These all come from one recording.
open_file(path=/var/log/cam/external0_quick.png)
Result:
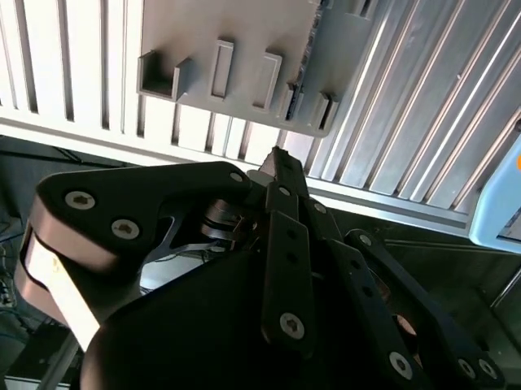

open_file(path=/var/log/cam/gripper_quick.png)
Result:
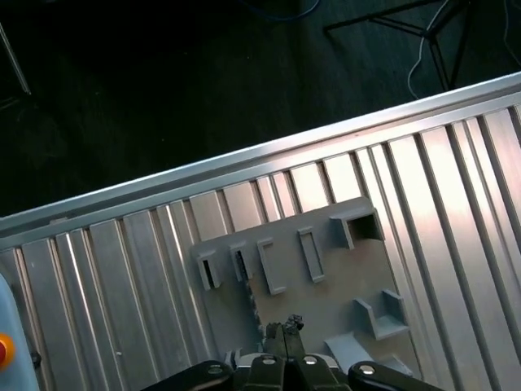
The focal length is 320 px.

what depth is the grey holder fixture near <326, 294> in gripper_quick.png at I'd say 35.8 centimetres.
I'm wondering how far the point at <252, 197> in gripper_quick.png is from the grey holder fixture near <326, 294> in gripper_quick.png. Looks like 13.5 centimetres.
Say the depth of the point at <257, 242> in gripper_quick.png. Depth: 35.2 centimetres.
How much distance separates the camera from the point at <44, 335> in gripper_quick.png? About 35.8 centimetres.
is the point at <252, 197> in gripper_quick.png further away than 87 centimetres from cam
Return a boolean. false
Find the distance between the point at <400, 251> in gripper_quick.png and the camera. Depth: 36.7 centimetres.
